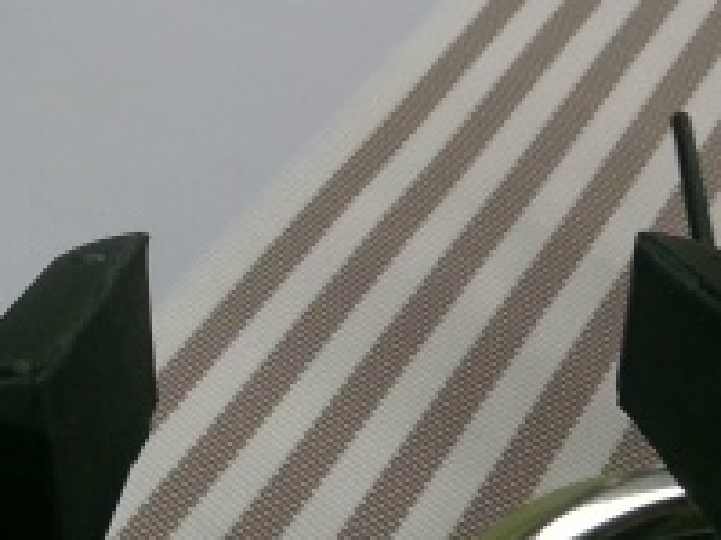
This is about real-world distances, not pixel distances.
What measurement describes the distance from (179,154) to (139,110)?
0.03 m

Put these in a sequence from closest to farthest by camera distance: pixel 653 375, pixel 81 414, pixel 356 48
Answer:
pixel 81 414 < pixel 653 375 < pixel 356 48

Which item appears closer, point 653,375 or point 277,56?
point 653,375

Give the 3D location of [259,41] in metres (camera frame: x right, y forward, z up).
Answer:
(-0.037, 0.284, 0.084)

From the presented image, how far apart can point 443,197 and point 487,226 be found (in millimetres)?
17

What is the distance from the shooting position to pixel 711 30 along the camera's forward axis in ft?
0.90

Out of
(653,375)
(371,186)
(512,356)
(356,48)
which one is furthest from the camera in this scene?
(356,48)

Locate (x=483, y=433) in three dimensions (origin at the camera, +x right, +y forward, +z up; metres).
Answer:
(0.032, 0.211, -0.043)

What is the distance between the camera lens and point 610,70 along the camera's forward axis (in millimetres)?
268

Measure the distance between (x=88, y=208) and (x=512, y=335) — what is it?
0.457 feet

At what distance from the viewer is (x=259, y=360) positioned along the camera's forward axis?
0.22 m

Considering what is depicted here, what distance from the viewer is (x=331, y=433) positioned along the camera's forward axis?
0.21 m

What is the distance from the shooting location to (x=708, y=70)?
0.27 metres

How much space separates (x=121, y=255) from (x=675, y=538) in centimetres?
12.1

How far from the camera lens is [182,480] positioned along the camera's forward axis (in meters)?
0.21

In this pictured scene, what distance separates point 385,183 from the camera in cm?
25.0

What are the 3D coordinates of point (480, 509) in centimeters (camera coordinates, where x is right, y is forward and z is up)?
(3.0, 20.1, -6.0)

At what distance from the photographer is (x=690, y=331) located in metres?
0.09

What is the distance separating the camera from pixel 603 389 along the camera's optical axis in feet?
0.70

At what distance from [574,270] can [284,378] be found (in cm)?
9.0

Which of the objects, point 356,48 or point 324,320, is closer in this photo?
point 324,320

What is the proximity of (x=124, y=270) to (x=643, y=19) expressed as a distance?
246 mm

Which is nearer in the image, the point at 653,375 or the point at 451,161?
the point at 653,375
